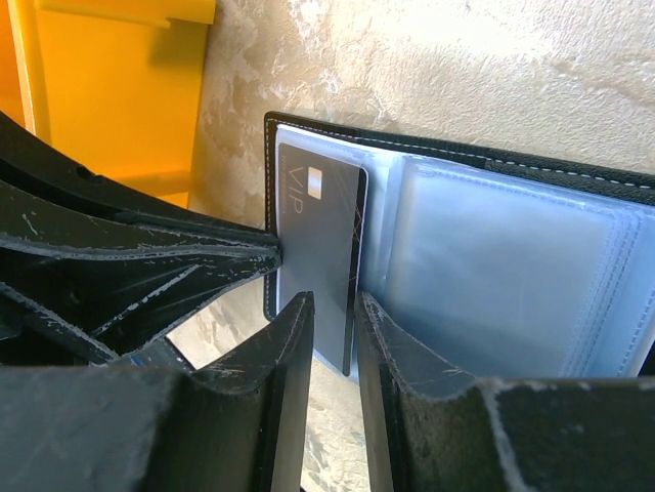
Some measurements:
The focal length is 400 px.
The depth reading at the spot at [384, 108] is 14 cm.
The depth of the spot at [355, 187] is 14 cm.
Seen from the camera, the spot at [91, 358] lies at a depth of 16 cm.
